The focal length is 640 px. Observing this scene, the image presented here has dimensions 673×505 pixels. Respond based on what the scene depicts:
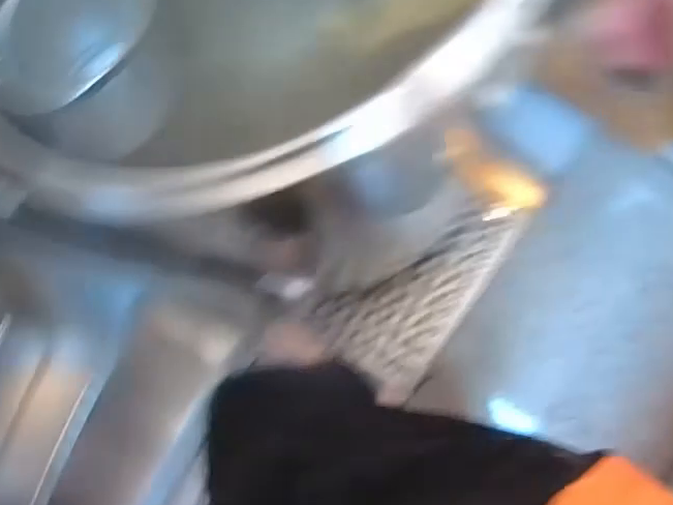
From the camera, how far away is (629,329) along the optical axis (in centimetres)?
115.1

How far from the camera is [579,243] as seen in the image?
124.4 centimetres

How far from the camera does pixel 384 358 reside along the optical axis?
1173mm

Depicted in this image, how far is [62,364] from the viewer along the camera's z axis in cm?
64.3

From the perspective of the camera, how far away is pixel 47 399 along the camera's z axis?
2.098ft
